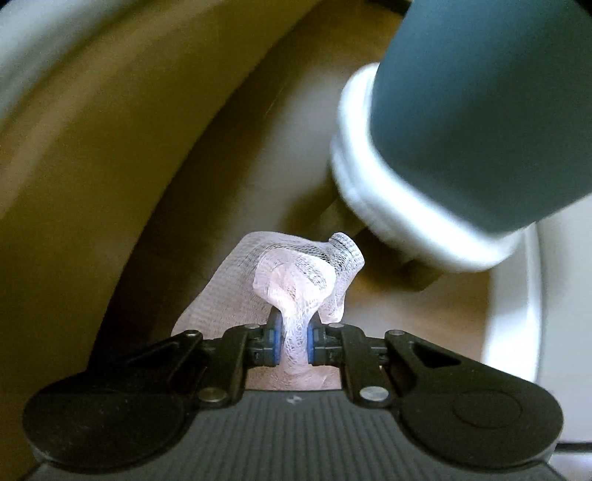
[request] Find the distance between the spot at <481, 285> and the camera.
[reply] The camera is 43.9 centimeters from the spot at <481, 285>.
[request] depth of the spot at <394, 238> relative to the spot at <408, 158>, how much more
[reply] by 4.2 centimeters
[request] Which object, the spot at <396, 124> or the spot at <195, 431>, has more distance to the camera?
[reply] The spot at <396, 124> sits farther back.
[request] Check whether the distance from the camera to the spot at <432, 299> is below 17 centimeters. Return a boolean.
[reply] False
